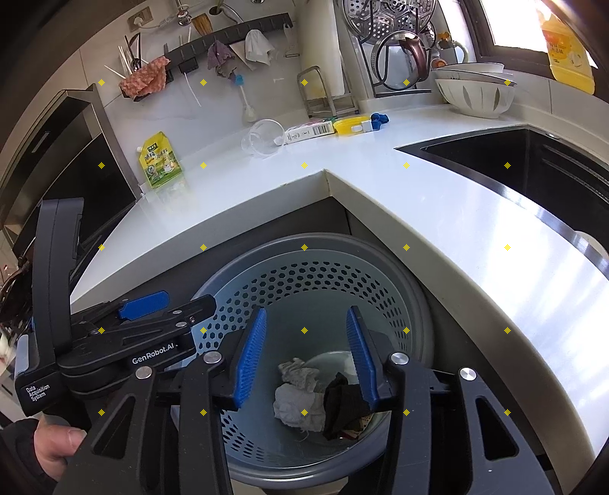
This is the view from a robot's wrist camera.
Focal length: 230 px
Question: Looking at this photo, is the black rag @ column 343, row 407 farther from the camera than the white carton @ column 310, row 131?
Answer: No.

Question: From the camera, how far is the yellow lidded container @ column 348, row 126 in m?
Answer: 0.361 metres.

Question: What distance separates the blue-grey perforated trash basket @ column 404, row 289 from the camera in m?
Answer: 0.186 metres.

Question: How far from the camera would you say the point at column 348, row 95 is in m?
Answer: 0.510 metres.

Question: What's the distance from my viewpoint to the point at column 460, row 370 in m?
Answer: 0.065 metres.

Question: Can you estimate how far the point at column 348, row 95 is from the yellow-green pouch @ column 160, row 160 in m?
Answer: 0.632 metres.

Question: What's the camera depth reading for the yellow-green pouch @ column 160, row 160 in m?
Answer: 0.633 metres.

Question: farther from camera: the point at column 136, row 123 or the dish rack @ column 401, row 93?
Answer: The point at column 136, row 123.

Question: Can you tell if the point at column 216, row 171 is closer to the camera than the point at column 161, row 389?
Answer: No.

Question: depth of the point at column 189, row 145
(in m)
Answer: 0.662 metres.

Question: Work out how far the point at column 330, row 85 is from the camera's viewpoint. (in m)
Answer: 0.476 metres.

